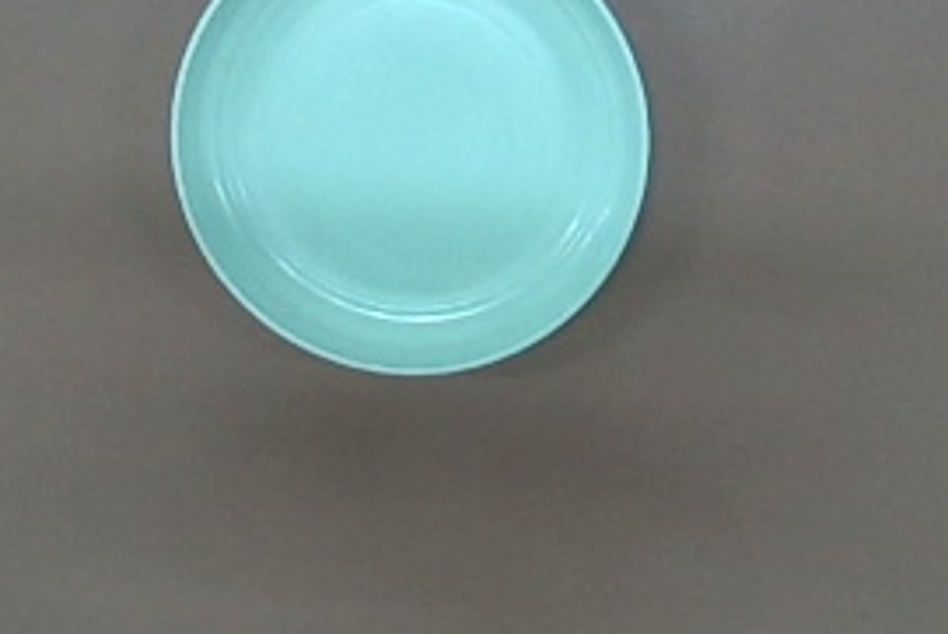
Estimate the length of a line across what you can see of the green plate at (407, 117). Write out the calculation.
Real size ~ 19.8 cm
Edge pixels: (173, 138), (648, 138)
Size in the image = 648 - 173 = 475 px
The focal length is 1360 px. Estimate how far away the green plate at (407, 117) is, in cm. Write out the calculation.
Depth = focal length * real size / size in the image = 1360 * 19.8 / 475 = 56.7 cm
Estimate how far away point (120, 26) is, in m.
0.582
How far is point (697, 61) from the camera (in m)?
0.575
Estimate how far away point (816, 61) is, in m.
0.573
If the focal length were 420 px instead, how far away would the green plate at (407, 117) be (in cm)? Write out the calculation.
Depth = focal length * real size / size in the image = 420 * 19.8 / 475 = 17.5 cm
